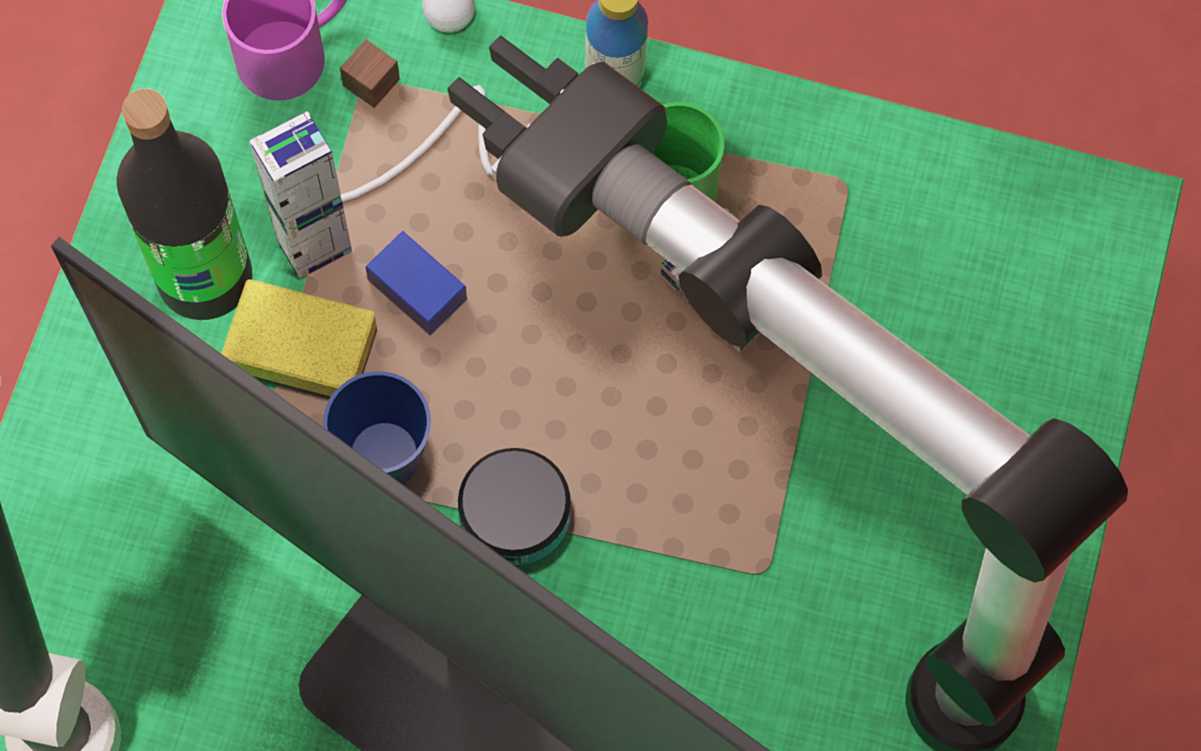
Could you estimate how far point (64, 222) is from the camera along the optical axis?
2828mm

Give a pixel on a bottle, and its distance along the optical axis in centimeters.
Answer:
[181, 212], 174.1 centimeters

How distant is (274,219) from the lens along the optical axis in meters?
1.878

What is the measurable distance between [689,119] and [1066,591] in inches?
18.12

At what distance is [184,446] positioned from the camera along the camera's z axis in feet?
5.695

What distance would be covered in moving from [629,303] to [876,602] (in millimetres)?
304

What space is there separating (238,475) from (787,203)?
526 millimetres

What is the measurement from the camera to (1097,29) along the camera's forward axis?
2934 millimetres

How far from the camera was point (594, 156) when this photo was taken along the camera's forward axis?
5.368 ft

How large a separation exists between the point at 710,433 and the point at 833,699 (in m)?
0.226

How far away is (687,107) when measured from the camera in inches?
73.51

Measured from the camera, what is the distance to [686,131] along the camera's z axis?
1.907m

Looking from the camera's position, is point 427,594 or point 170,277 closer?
point 427,594

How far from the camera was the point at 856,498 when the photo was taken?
6.183ft

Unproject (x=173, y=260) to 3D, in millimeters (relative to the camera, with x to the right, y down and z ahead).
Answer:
(-315, -85, 1808)

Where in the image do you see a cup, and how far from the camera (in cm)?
(381, 421), 188.8 cm

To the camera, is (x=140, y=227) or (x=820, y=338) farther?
(x=140, y=227)

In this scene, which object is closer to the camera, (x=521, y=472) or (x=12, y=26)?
(x=521, y=472)

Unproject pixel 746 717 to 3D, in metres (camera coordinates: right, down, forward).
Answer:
(0.108, 0.254, 1.826)
